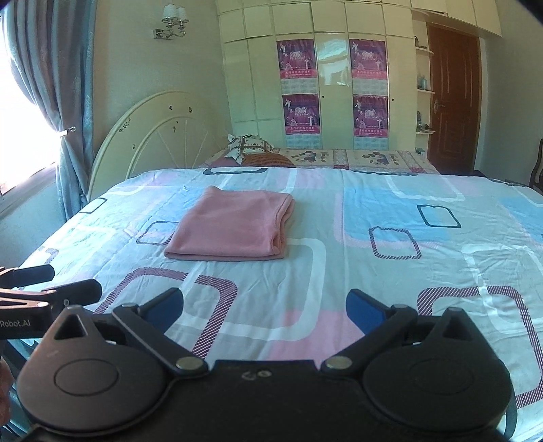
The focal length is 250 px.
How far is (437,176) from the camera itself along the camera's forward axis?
2.438ft

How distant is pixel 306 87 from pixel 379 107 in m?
0.811

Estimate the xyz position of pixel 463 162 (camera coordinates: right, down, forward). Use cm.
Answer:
(279.5, -98.9, 270.1)

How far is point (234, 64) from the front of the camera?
2.316 meters

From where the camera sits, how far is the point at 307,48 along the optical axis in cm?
209.4

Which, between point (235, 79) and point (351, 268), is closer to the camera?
point (351, 268)

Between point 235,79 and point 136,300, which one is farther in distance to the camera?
point 235,79

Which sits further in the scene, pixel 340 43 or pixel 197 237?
pixel 340 43

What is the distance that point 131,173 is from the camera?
4.149 ft

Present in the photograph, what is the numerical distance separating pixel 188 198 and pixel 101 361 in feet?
2.493

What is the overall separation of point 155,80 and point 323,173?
55.46 inches

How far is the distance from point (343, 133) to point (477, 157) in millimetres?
2215

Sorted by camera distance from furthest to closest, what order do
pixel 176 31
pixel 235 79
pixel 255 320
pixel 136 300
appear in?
1. pixel 235 79
2. pixel 176 31
3. pixel 136 300
4. pixel 255 320

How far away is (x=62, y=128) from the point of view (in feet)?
2.504

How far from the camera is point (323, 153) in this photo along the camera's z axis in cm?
206.9

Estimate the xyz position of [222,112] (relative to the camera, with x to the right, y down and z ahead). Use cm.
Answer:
(-47.9, -128.2, 246.8)

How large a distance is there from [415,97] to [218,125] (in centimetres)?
214.2

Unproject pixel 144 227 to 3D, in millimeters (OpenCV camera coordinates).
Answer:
(-339, -13, 643)

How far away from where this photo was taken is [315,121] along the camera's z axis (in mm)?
2531

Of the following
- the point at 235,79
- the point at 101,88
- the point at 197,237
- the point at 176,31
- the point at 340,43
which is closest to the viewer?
the point at 197,237

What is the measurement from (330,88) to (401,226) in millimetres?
2345

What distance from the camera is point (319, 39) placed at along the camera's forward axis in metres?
2.007

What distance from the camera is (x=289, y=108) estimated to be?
251.0 cm
